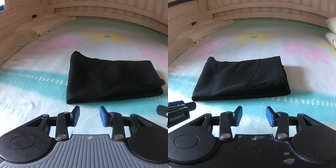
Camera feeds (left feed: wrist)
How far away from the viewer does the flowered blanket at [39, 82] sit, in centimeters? About 32.3 centimeters.
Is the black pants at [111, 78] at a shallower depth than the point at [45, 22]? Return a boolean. true
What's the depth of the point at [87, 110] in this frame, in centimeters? I'd say 24.9 centimeters.
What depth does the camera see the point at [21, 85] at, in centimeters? Maybe 31.9 centimeters.
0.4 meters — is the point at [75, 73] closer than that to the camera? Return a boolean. true
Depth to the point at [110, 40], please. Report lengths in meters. Looks like 0.566 meters.
